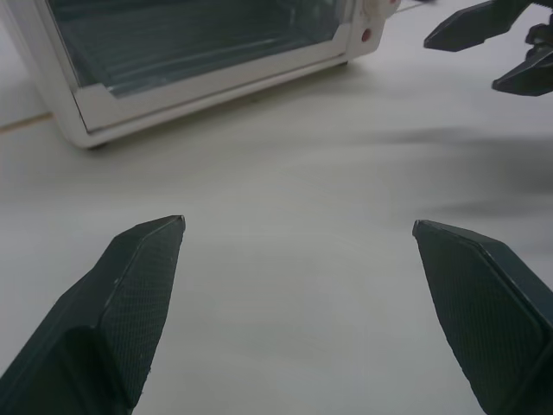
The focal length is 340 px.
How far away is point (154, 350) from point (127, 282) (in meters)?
0.022

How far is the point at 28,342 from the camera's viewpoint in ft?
0.182

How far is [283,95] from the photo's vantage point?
305 millimetres

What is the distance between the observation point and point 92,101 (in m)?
0.223

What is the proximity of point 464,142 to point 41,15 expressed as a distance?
29.1 centimetres

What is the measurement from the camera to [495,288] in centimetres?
6.6

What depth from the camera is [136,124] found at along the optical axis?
24.6cm

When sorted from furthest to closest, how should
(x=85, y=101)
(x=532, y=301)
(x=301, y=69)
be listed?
(x=301, y=69)
(x=85, y=101)
(x=532, y=301)

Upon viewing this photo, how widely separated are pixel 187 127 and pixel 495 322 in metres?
0.247

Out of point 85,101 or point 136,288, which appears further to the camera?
point 85,101

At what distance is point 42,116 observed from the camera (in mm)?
279

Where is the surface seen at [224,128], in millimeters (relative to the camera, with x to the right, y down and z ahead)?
(-41, -64, 268)

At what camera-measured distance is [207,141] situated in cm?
25.7

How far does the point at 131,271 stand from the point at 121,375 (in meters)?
0.019

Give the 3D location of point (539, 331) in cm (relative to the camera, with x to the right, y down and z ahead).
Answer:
(4.5, 2.1, 5.7)

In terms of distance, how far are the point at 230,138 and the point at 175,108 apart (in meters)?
0.047

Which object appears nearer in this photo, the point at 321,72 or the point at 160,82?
the point at 160,82

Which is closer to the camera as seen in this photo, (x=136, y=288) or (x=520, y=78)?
(x=136, y=288)

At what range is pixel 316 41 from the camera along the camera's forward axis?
308mm

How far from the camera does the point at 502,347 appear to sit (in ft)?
0.212

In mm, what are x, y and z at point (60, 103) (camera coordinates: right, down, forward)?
(-136, -66, 211)

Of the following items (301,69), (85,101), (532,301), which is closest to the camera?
(532,301)
